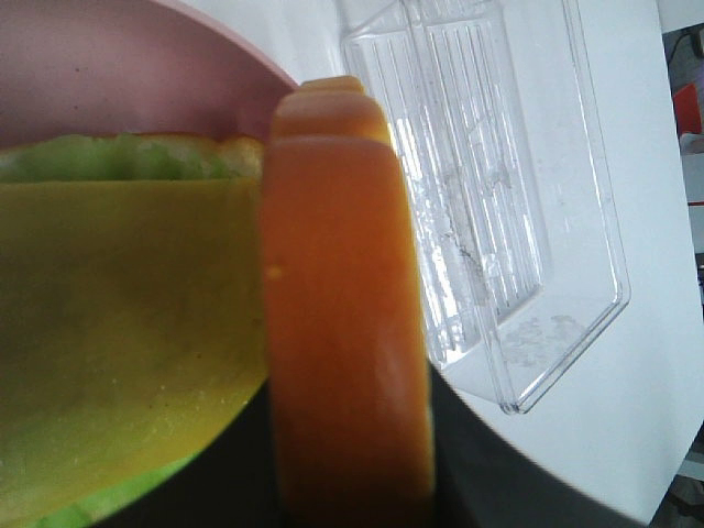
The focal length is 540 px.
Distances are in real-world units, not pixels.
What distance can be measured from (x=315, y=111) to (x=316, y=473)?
5.2cm

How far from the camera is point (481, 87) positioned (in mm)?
314

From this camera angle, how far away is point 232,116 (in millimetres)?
190

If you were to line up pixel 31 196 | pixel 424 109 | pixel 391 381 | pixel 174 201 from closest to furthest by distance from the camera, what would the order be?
pixel 391 381 → pixel 31 196 → pixel 174 201 → pixel 424 109

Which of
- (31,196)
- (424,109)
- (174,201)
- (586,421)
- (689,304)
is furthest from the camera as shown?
(689,304)

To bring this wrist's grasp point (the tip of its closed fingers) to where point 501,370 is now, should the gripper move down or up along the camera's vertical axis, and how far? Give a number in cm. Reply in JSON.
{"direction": "down", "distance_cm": 2.4}

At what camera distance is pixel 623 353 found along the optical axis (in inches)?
17.17

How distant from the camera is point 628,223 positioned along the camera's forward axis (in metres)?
0.449

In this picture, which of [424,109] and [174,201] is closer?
[174,201]

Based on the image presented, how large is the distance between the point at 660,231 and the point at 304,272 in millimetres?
517

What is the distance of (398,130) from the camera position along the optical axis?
0.877ft

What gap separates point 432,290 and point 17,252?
0.187 metres

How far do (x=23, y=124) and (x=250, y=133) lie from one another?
0.224ft

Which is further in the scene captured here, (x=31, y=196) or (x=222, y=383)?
(x=222, y=383)

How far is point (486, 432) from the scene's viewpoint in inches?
3.22

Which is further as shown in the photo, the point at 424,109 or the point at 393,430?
the point at 424,109

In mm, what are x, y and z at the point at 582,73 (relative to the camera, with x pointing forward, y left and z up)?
(294, -125, 90)

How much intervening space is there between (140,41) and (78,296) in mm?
80

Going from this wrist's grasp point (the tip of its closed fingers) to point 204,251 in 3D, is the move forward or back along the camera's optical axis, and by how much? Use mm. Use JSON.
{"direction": "forward", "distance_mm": 39}

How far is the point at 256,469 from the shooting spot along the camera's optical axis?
0.072 m

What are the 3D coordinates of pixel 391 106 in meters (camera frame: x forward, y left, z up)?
(0.263, -0.020, 0.065)

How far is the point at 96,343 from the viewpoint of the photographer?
5.50 inches

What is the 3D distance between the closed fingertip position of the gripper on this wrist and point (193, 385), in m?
0.057

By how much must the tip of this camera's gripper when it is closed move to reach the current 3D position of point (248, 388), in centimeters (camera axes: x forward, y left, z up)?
(4.4, 3.1, -1.3)

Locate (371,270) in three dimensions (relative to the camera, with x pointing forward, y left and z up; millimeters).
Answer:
(65, -3, -4)

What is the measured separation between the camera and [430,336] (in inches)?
10.89

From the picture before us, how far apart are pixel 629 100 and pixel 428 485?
1.540ft
